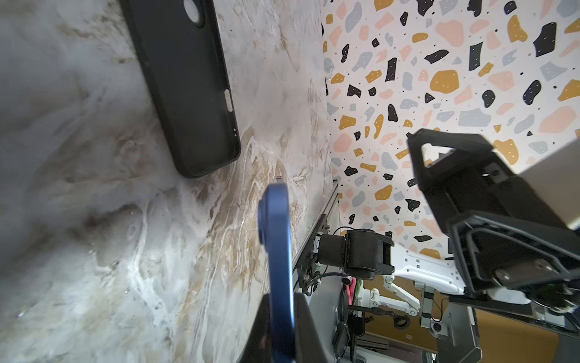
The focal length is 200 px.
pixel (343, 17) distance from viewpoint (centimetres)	55.8
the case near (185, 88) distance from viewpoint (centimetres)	16.1
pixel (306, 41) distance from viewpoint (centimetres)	41.9
